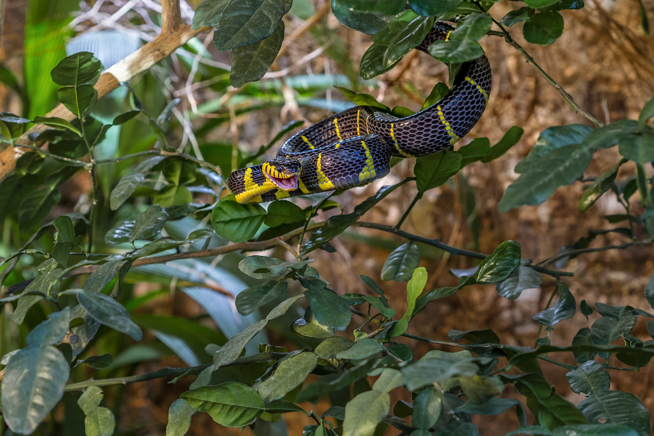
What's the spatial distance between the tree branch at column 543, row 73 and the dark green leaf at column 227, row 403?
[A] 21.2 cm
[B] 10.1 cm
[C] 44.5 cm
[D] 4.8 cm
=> [C] 44.5 cm
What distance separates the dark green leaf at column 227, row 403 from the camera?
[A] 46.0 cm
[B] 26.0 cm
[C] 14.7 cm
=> [A] 46.0 cm
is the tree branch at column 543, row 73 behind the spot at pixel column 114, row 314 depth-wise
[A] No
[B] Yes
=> [B] Yes
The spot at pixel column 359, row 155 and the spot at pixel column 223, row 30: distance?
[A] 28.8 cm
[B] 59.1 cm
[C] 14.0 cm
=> [A] 28.8 cm
